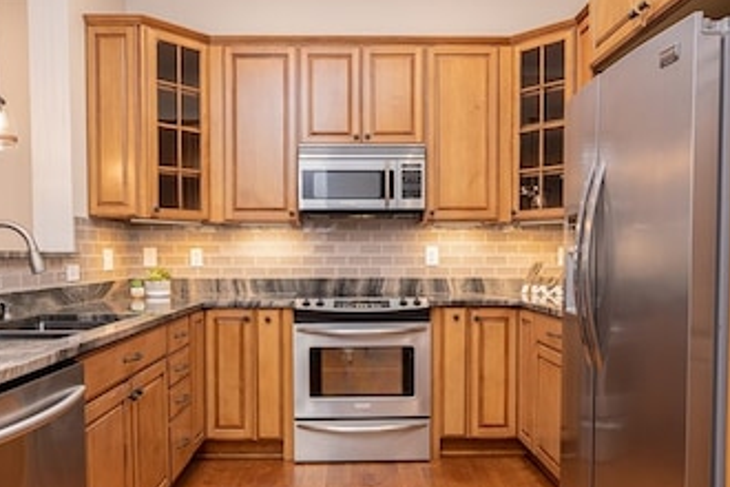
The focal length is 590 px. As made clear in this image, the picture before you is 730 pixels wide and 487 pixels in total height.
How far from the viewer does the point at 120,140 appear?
3.22 meters

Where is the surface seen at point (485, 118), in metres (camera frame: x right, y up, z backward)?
(0.72, 0.75, -3.66)

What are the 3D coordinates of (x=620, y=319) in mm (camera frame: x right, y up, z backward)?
(787, -243, -1836)

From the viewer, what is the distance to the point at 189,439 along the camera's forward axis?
2.95 meters

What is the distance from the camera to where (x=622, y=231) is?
1.85 m

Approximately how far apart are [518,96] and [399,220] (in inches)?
40.9

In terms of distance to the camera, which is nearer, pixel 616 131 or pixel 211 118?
pixel 616 131

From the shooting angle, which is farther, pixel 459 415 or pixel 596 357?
pixel 459 415

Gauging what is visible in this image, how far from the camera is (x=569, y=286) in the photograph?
2239 millimetres

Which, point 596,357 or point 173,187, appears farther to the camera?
point 173,187

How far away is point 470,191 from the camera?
12.0ft

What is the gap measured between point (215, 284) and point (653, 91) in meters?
2.89

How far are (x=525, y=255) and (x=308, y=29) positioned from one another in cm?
206

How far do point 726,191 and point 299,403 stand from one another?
2393 millimetres

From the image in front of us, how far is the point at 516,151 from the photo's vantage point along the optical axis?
3.64m

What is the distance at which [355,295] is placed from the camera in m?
3.88

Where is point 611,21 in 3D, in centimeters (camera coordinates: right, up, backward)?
(90, 80, -225)

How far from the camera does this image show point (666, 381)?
162 cm

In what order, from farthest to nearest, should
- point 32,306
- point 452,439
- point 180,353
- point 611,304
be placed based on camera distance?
1. point 452,439
2. point 180,353
3. point 32,306
4. point 611,304

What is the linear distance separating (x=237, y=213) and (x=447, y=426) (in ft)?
5.89

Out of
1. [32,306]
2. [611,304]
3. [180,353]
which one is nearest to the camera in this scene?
[611,304]

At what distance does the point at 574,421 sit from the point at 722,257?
923 mm

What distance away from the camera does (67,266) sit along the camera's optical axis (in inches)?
114
